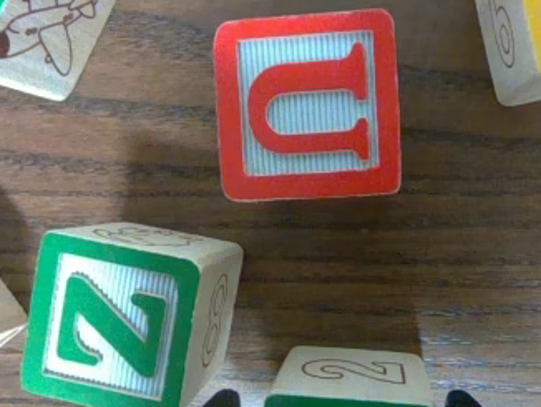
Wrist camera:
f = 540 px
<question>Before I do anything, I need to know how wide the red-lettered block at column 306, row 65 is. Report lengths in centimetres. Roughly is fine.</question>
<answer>3 centimetres</answer>
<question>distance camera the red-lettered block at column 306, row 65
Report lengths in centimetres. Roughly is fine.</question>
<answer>9 centimetres</answer>
